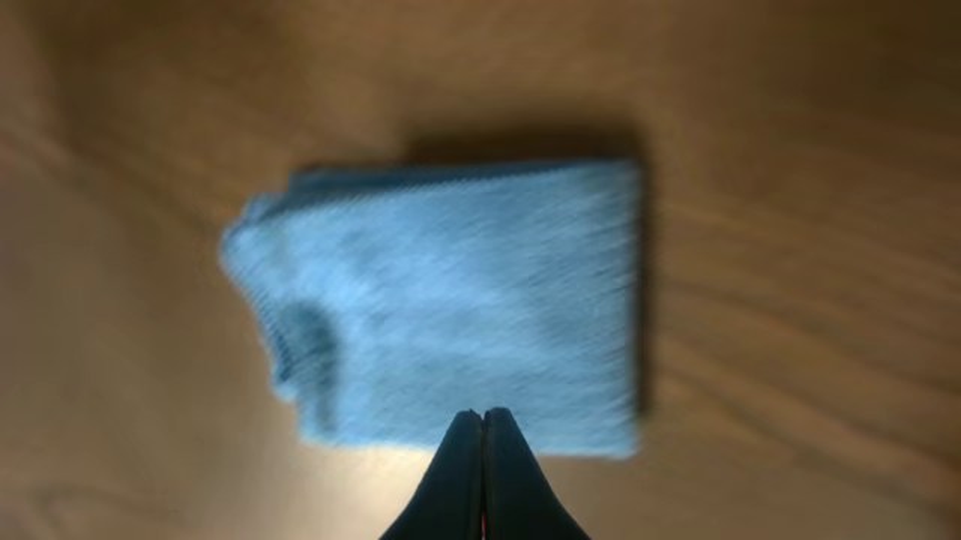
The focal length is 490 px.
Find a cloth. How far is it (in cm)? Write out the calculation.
Position in the image: (436, 279)
Endpoints: (252, 306), (631, 308)
Size in the image = sqrt((631 - 252)^2 + (308 - 306)^2) = 379 px
Physical size: about 15.7 cm
Distance = focal length * physical size / size in the image = 490 * 15.7 / 379 = 20.3 cm
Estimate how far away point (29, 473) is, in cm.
31.1
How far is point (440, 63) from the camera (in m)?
0.194
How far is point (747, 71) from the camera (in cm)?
16.9
